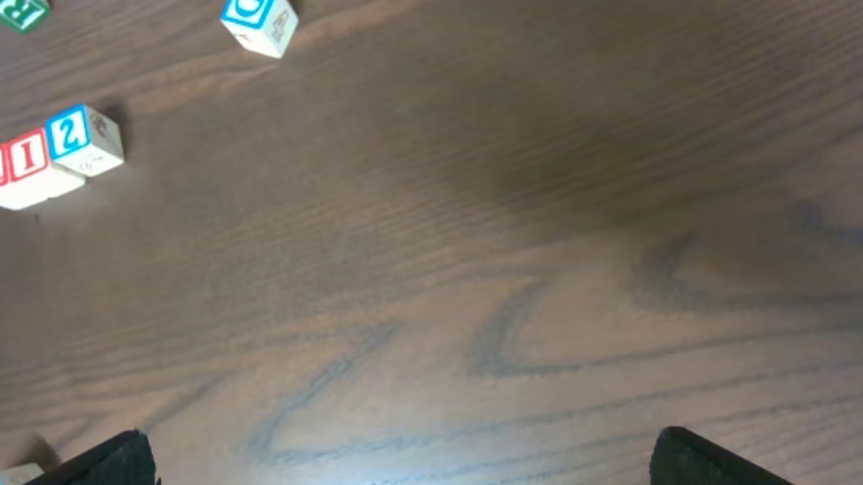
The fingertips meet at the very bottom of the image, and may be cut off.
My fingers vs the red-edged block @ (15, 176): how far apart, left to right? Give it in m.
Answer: left: 0.24 m
